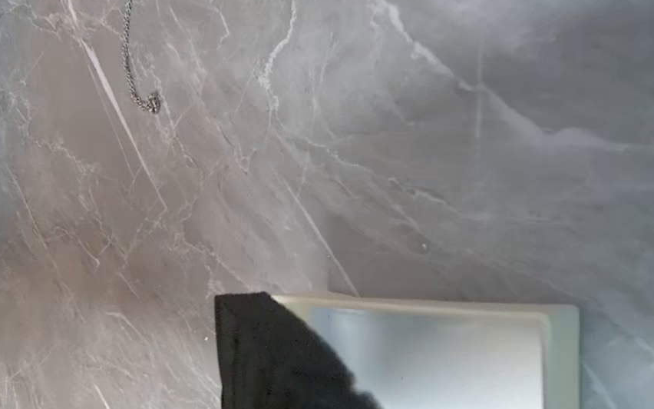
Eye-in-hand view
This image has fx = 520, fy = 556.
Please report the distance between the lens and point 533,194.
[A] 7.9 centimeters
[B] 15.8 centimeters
[B] 15.8 centimeters
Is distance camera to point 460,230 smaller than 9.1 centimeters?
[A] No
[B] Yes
[A] No
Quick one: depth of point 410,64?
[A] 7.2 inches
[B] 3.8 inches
[A] 7.2 inches
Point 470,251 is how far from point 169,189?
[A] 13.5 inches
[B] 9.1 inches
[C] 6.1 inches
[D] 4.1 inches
[C] 6.1 inches
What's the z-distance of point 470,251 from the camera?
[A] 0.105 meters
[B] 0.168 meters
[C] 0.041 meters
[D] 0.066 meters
[B] 0.168 meters
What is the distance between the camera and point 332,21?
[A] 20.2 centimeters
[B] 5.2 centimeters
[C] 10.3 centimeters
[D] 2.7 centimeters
[A] 20.2 centimeters
